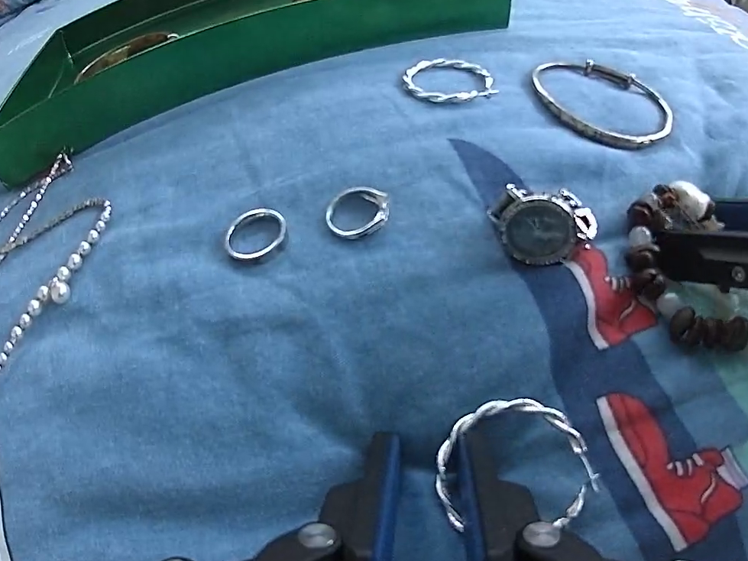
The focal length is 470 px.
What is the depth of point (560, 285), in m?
0.133
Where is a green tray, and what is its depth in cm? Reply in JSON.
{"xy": [230, 24], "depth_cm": 17.1}
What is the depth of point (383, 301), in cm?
12.8
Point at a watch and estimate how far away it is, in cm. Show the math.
Position in the image: (540, 230)
Endpoints: (538, 265), (545, 193)
Apparent span = √((545 − 538)² + (265 − 193)²) = 72 px
Physical span ≈ 2.2 cm
Distance = focal length × physical span ÷ apparent span = 470 × 2.2 ÷ 72 = 14.4 cm
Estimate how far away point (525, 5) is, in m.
0.268
